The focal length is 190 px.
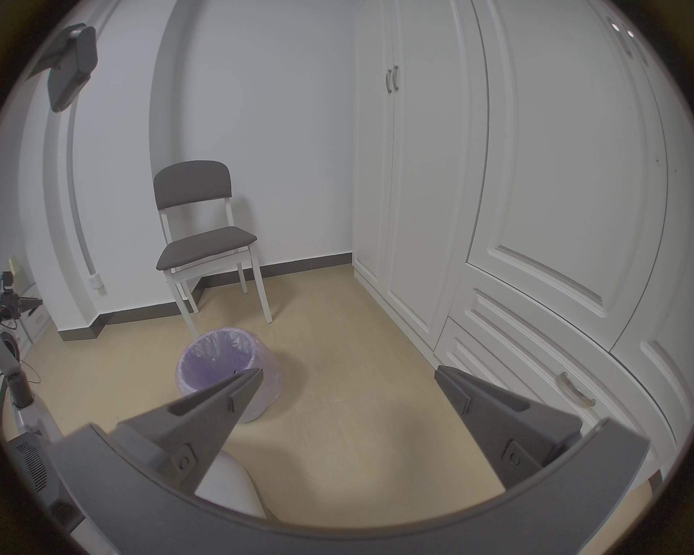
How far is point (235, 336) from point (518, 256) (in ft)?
2.484

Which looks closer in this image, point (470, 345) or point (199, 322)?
point (470, 345)

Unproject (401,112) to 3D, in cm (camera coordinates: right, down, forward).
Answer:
(19.7, -59.9, 52.5)

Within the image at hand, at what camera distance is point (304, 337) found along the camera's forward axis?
0.808 m

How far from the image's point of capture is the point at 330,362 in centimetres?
69.6

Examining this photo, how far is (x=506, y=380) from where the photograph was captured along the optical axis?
35.0 cm

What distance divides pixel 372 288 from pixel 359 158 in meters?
0.723

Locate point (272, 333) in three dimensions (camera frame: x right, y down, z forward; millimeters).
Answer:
(-344, 256, 822)

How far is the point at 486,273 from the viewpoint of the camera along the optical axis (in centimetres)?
39.4

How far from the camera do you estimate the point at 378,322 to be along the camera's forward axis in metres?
0.904

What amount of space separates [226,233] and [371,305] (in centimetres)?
81.6

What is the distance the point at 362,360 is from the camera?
0.706 meters

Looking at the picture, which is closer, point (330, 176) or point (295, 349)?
point (295, 349)

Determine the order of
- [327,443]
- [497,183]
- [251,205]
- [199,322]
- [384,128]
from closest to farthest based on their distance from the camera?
[497,183] < [327,443] < [384,128] < [199,322] < [251,205]

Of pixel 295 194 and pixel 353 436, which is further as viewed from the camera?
pixel 295 194

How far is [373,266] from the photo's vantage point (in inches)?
38.62

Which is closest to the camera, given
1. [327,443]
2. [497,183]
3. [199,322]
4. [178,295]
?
[497,183]

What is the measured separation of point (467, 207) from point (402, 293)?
0.441 m

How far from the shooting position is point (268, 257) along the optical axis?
4.075 feet

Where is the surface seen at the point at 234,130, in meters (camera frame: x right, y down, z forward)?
(-0.648, -0.853, 0.805)

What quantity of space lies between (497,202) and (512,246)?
0.103 meters

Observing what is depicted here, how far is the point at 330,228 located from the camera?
1.311 m

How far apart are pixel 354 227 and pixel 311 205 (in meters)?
0.343
